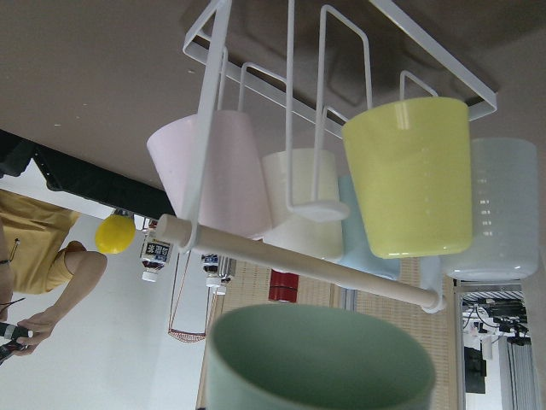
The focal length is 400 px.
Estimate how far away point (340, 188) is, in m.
0.311
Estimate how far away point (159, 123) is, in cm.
43.2
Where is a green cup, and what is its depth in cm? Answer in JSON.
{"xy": [279, 356], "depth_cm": 17.0}
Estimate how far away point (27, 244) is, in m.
1.277
